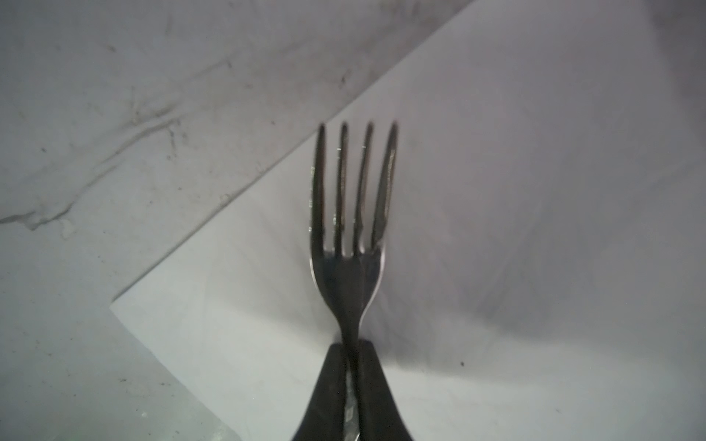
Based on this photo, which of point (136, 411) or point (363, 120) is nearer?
point (363, 120)

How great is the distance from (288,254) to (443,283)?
0.174ft

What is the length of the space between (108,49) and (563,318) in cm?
15.7

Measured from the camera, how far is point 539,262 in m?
0.07

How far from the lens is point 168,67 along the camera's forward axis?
7.0 cm

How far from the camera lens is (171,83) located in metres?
0.07

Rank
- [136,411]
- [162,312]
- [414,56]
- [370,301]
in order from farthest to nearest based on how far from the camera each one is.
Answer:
[136,411], [162,312], [370,301], [414,56]

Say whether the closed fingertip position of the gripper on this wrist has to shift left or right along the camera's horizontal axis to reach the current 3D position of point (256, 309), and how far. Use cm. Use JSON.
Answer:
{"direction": "left", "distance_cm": 3.6}

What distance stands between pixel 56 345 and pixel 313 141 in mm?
183

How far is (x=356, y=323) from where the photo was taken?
0.280ft

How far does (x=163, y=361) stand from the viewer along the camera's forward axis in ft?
0.40

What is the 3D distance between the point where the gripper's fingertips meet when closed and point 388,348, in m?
0.02

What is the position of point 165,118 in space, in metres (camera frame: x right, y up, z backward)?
(-0.056, 0.027, -0.076)

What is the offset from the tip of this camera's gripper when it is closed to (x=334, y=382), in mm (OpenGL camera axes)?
(-3, 5, 23)

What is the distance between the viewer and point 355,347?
87 millimetres

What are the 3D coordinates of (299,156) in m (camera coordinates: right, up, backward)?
(-0.015, 0.016, -0.073)

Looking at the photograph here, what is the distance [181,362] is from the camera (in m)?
0.12

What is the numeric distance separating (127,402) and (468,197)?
209 mm

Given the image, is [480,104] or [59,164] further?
[59,164]

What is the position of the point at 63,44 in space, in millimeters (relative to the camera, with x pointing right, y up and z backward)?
(-84, 47, -73)

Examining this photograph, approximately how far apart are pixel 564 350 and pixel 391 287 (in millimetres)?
61

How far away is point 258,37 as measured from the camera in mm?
64

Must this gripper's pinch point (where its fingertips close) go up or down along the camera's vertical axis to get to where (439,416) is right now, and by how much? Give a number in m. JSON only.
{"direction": "down", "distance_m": 0.030}

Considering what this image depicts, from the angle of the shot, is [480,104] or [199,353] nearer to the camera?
[480,104]

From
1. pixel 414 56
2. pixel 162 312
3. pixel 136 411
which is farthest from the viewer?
pixel 136 411

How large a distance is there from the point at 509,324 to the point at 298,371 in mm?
86

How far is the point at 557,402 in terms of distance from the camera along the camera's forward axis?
0.09 m
